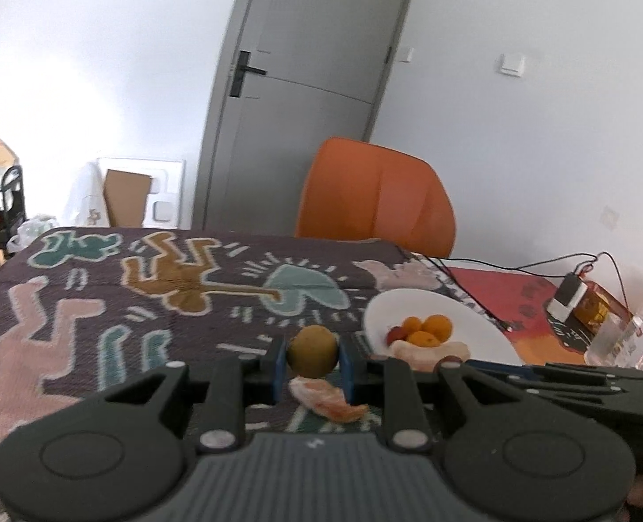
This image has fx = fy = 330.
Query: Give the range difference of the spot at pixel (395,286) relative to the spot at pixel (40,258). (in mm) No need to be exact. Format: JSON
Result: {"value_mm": 174}
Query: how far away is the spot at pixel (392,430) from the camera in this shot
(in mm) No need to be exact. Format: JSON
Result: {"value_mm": 63}
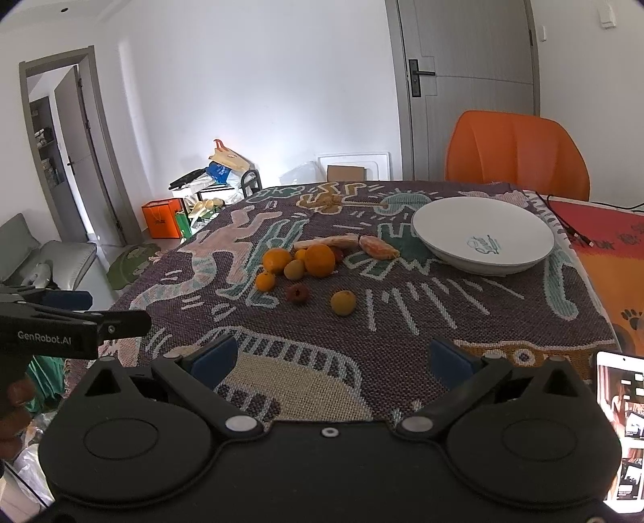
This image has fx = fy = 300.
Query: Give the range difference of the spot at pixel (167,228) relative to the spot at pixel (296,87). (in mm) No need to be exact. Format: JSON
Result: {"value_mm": 721}
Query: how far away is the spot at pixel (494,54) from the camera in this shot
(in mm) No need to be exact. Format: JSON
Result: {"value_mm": 1214}
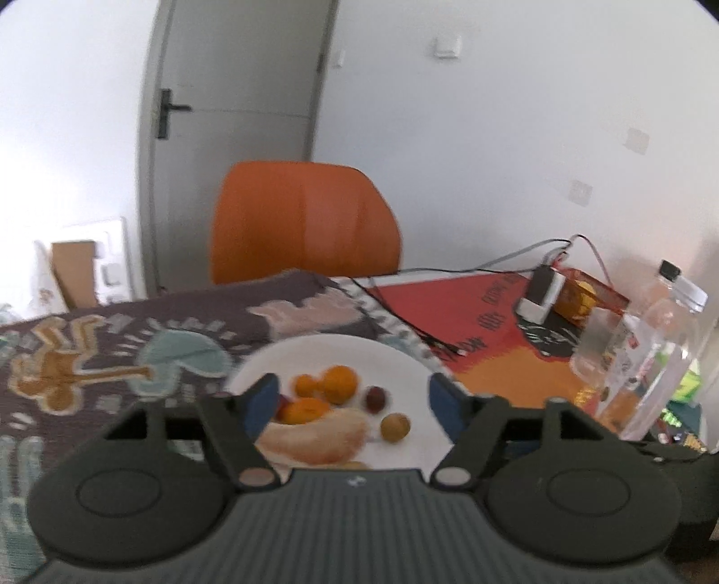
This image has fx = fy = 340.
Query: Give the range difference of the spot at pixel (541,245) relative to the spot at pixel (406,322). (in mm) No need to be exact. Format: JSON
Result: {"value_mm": 302}
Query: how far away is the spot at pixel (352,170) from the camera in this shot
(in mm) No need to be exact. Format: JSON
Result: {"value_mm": 831}
